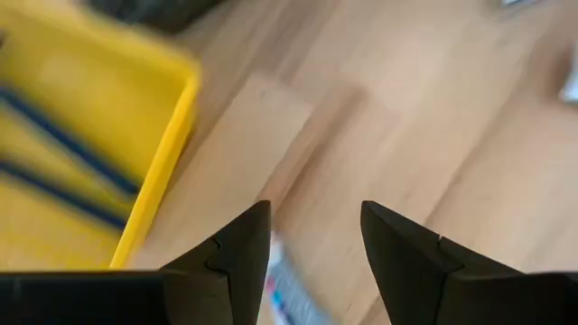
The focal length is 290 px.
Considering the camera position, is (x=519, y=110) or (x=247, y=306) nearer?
(x=247, y=306)

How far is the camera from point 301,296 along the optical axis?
16.0cm

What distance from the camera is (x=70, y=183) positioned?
16.2cm

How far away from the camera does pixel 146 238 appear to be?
168 mm

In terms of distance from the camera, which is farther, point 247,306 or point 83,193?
point 83,193

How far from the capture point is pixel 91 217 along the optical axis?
162 mm

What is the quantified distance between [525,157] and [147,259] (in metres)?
0.233

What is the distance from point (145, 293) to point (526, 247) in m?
0.219

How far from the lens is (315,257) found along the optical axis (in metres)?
0.172

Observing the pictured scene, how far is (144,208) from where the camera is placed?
0.114m

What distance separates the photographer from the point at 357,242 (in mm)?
173

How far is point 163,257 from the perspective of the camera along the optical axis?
16.8cm

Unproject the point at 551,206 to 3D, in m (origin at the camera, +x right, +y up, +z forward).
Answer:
(0.160, -0.025, 0.178)

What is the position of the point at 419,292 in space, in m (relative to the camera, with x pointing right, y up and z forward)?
(0.030, -0.030, 0.068)

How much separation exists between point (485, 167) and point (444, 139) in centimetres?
3.1

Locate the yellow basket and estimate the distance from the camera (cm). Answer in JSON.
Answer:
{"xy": [108, 135], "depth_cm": 16.3}

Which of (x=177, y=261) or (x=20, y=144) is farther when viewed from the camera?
(x=20, y=144)

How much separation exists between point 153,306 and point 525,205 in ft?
0.702
